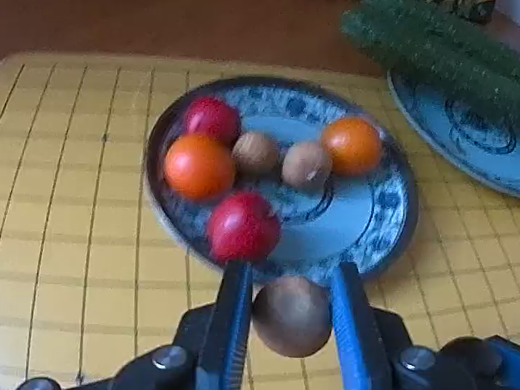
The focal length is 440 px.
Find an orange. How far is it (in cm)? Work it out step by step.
Location: (350, 141)
Edge pixels: (340, 118), (366, 172)
Size in the image = sqrt((366 - 340)^2 + (172 - 118)^2) = 60 px
Actual size: about 3.3 cm
Depth = focal length * actual size / size in the image = 440 * 3.3 / 60 = 24.2 cm
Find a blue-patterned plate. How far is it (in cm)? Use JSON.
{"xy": [493, 154], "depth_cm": 30.6}
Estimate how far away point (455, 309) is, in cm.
21.4
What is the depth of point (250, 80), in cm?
27.7
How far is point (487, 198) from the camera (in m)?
0.28
